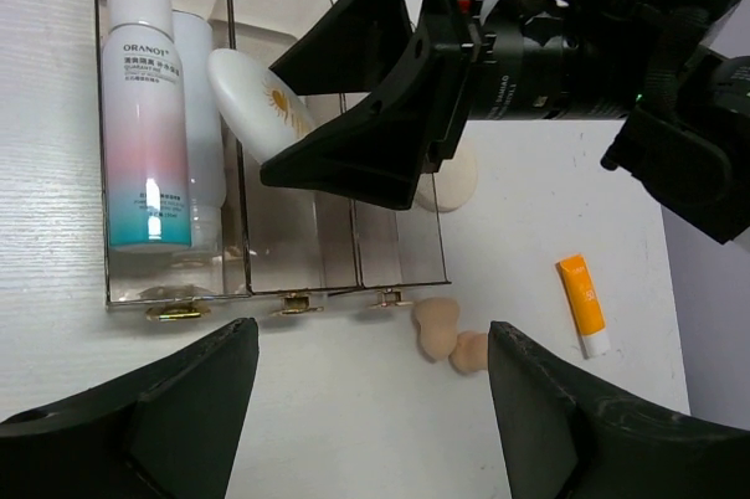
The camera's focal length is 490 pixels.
- would the gripper's fingertips end up beyond the white oval compact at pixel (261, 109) after going 22 cm forward? Write 1 for yes and 0 for no.
- 1
- To place the white tube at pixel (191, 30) at the horizontal centre of the image, should we move it left or right?
- right
- Going sideways, which direction moves the gripper away from the white oval compact: right or left?
- right
- Moving the white tube toward the white oval compact: up or down, as seen in the picture?
- down
